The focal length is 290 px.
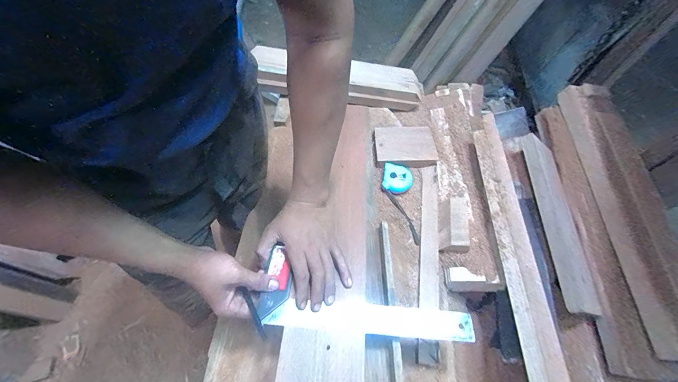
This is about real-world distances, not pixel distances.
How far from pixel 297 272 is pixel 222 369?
229 mm

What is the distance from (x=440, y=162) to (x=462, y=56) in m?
0.89

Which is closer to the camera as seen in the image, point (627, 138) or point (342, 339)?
point (342, 339)

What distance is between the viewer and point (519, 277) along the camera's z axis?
51.4 centimetres

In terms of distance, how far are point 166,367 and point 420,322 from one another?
1.01 metres

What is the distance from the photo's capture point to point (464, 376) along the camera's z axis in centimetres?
57.4

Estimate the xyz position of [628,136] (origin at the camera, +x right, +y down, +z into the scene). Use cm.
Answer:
(64.0, -12.0, 64.9)

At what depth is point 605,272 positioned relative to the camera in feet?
1.95

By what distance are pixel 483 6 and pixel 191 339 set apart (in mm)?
1699

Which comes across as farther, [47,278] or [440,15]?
[440,15]

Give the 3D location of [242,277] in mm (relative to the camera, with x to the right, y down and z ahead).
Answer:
(-130, 118, 398)

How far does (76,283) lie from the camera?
112.7 cm

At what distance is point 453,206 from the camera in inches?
24.09

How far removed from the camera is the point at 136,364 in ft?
3.28

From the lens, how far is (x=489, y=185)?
61.1cm

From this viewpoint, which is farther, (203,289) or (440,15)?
(440,15)

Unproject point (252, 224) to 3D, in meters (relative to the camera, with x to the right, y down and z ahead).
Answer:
(-0.186, 0.072, 0.632)

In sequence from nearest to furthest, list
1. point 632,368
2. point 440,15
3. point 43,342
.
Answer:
1. point 632,368
2. point 43,342
3. point 440,15

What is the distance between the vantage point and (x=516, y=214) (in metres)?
0.56

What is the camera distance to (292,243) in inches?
16.90

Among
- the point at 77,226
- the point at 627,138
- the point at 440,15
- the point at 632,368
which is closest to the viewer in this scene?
the point at 77,226

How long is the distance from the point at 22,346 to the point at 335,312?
4.193 ft

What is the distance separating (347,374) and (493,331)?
0.39m
